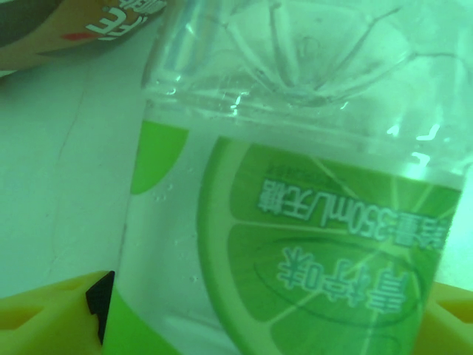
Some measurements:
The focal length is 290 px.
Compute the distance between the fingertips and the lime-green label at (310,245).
I estimate 2.0 inches.

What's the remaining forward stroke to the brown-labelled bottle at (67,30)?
0.5 inches from the fingertips.

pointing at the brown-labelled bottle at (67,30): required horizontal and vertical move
That's 1.8 inches left and 2.9 inches up.

